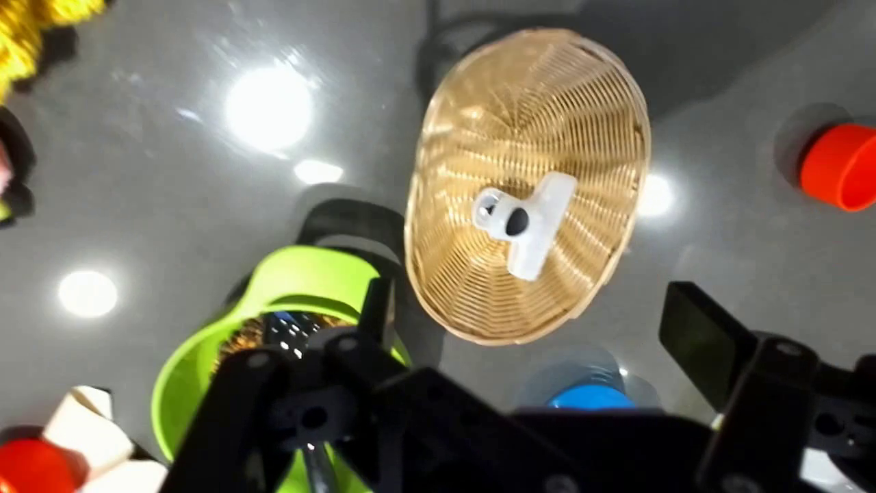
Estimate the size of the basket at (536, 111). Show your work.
Real size ~ 22.4 cm
Opposite edges: (492, 344), (560, 29)
Size in pixels = sqrt((560 - 492)**2 + (344 - 29)**2) = 322 px
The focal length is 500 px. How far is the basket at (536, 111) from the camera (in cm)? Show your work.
Distance from the camera = focal length * real size / size in pixels = 500 * 22.4 / 322 = 34.8 cm
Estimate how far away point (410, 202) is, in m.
0.341
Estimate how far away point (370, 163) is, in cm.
37.4
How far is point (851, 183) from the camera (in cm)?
38.9
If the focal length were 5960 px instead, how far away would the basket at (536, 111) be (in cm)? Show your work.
Distance from the camera = focal length * real size / size in pixels = 5960 * 22.4 / 322 = 414.6 cm
